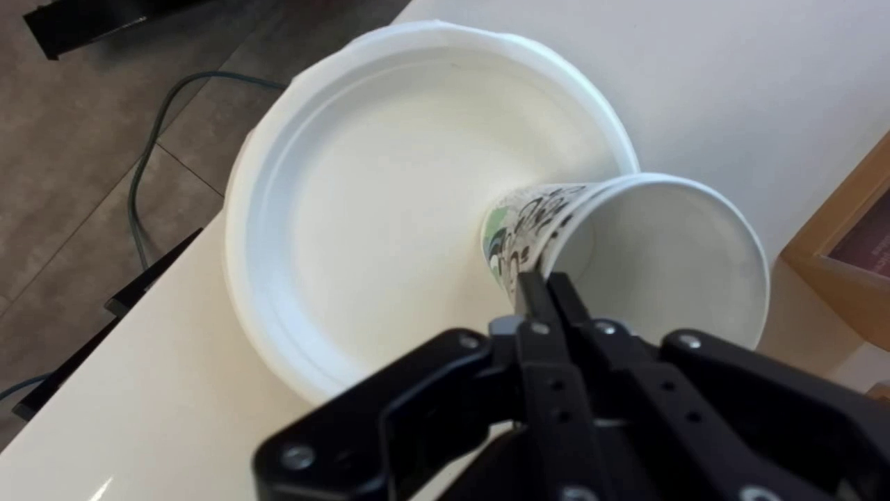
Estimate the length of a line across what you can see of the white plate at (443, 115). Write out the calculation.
Actual span ≈ 21.1 cm
Edges: (259, 353), (539, 44)
Span in the image = √((539 − 259)² + (353 − 44)²) = 417 px
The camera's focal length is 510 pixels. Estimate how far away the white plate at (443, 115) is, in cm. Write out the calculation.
Depth = focal length × actual span / span in the image = 510 × 21.1 / 417 = 25.8 cm
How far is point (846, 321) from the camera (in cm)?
34.5
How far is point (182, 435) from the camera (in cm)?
29.6
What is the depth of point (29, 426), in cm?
28.1
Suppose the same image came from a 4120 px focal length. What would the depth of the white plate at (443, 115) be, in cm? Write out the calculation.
Depth = focal length × actual span / span in the image = 4120 × 21.1 / 417 = 208.5 cm
